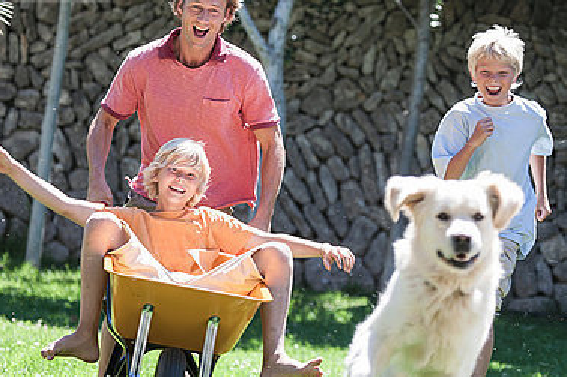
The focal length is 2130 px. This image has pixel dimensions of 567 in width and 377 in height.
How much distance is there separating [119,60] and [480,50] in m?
15.3

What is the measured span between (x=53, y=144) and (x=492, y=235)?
57.6ft

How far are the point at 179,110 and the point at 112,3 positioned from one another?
15678 mm

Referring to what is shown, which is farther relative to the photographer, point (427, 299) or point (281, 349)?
point (281, 349)

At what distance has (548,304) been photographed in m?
22.9

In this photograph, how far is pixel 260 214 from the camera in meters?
9.21

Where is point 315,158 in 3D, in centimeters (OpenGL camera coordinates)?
(35, 34, -2387)

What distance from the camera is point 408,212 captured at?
6820 millimetres

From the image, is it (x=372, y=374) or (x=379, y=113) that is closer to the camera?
(x=372, y=374)

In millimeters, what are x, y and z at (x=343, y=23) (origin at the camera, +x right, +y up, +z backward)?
(683, 1878, -24181)

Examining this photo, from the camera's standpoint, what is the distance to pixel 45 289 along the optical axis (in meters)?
20.9

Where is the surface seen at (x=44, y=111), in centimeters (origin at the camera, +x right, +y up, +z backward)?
(-273, 88, -2442)

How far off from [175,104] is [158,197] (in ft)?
2.07

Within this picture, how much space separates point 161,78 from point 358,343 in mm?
2718

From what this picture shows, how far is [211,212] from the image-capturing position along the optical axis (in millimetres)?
8807

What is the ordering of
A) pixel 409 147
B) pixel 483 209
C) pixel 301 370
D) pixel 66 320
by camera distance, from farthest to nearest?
pixel 409 147, pixel 66 320, pixel 301 370, pixel 483 209

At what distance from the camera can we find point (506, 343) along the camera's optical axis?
1973 cm

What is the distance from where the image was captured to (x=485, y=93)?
31.8ft

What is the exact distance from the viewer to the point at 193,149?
8.59m

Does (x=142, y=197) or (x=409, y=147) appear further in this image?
(x=409, y=147)

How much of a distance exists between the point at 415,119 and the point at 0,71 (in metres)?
5.12

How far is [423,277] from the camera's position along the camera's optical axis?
6674 millimetres

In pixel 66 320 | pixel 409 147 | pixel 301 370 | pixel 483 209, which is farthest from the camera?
pixel 409 147
